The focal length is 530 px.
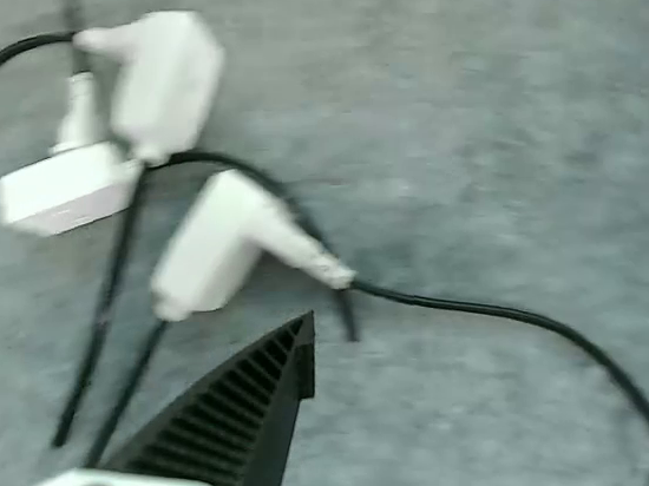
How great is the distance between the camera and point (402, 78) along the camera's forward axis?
0.202 metres

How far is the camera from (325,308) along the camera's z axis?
0.198 meters

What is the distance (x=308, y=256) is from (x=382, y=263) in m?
0.028

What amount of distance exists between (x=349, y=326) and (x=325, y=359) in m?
0.016

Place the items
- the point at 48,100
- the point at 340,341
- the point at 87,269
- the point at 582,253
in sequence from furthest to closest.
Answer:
the point at 48,100 > the point at 87,269 > the point at 340,341 > the point at 582,253

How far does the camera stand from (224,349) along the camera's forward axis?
0.208m

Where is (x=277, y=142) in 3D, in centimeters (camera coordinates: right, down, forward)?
(-1.9, -4.0, 21.4)

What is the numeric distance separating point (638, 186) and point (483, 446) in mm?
99

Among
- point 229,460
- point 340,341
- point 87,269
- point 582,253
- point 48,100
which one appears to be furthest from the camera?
point 48,100

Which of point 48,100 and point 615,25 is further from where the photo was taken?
point 48,100

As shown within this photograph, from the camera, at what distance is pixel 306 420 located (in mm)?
194

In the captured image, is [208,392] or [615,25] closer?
[208,392]

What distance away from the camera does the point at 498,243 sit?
182 millimetres

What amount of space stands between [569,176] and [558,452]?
90 millimetres

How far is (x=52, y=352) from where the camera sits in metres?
0.233

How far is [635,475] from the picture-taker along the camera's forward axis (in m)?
0.160

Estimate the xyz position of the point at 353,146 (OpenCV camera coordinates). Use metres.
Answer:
(0.011, -0.037, 0.204)

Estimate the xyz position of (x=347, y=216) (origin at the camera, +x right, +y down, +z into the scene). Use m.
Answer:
(0.009, -0.010, 0.200)

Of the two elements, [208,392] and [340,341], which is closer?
[208,392]

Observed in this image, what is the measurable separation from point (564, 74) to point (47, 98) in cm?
22.3

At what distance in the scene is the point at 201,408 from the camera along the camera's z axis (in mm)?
95

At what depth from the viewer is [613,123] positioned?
0.176m

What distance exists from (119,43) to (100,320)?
111mm
